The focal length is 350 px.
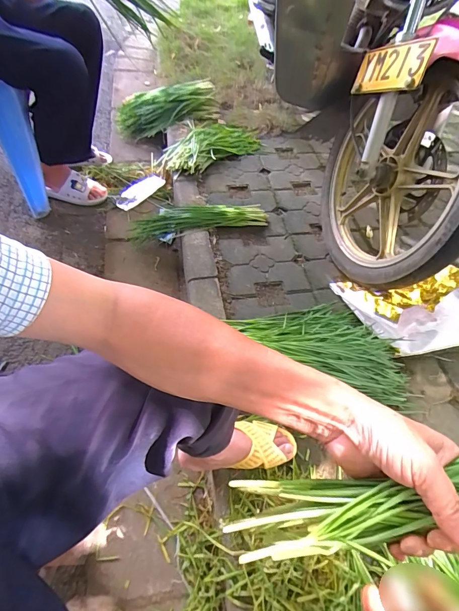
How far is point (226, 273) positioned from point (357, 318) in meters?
0.386

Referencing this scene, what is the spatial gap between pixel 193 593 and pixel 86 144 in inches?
46.22

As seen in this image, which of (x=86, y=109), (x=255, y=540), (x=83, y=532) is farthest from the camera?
(x=86, y=109)

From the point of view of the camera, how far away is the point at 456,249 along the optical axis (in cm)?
73.7

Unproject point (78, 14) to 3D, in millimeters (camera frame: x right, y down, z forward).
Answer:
(-465, -899, 1081)

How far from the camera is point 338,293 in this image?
1.005m

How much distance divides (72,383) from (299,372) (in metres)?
0.227

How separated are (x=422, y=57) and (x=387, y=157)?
0.747 feet

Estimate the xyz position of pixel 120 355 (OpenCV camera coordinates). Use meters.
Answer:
(-0.095, 0.044, 0.305)

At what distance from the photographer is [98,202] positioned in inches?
49.47

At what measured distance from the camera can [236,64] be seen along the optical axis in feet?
5.763

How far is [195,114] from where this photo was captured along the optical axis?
1.507 m

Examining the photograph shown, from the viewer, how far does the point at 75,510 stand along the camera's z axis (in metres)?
0.403

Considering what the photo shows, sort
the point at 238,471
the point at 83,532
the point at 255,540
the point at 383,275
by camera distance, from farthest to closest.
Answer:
the point at 383,275 → the point at 238,471 → the point at 255,540 → the point at 83,532

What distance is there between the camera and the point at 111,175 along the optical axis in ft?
4.315

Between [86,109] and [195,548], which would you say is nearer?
[195,548]

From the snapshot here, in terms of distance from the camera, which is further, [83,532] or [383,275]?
[383,275]

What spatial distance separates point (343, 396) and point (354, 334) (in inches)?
25.62

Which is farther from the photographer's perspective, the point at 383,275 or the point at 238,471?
the point at 383,275

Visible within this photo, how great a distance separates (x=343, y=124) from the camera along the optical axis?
1.049 meters

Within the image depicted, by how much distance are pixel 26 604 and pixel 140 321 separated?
286 millimetres

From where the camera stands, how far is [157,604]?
2.112 feet

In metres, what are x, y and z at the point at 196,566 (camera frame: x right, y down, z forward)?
(-0.063, 0.503, 0.675)
